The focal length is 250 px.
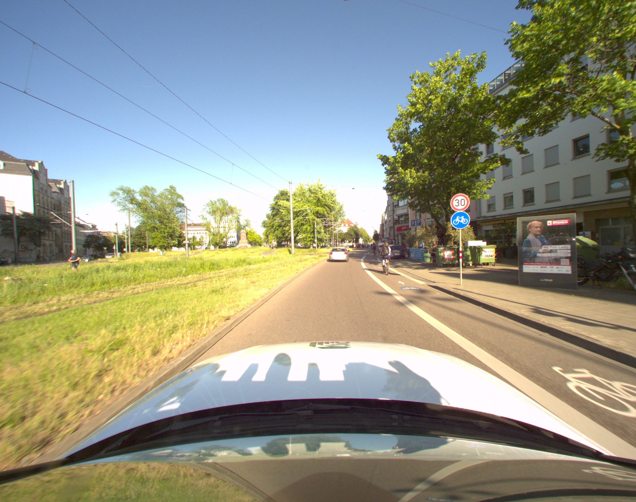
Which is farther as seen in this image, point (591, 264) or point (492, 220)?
point (492, 220)

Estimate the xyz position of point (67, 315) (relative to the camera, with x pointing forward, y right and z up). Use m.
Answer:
(5.66, -5.47, -1.39)

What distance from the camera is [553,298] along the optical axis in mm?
6258

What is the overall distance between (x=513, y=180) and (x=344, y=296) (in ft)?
82.5

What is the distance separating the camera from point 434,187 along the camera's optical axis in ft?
52.9

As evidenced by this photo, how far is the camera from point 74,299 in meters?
8.03

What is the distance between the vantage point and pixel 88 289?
9336 millimetres

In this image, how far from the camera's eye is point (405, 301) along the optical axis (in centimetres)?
673

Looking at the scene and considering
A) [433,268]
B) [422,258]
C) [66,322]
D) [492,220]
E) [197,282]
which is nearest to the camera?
[66,322]

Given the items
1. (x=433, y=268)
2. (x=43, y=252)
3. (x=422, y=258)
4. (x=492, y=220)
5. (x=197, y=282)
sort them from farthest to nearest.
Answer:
(x=43, y=252) > (x=492, y=220) > (x=422, y=258) > (x=433, y=268) > (x=197, y=282)

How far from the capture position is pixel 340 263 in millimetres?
20885

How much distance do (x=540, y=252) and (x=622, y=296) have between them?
6.89ft

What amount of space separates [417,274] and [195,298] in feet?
34.1

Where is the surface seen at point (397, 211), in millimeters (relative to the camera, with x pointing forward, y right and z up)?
(55607, 17962, 8780)

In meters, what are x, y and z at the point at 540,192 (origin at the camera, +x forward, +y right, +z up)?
(20.86, 19.27, 5.03)

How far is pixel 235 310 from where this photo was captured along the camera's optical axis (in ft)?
18.6

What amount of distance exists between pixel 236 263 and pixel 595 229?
26.4 m

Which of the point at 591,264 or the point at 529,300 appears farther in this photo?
the point at 591,264

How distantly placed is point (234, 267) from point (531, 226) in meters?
17.2

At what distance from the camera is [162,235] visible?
243ft

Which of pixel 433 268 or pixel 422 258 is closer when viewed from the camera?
pixel 433 268

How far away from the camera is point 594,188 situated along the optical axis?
1722 cm

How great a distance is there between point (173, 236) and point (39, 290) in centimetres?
7689
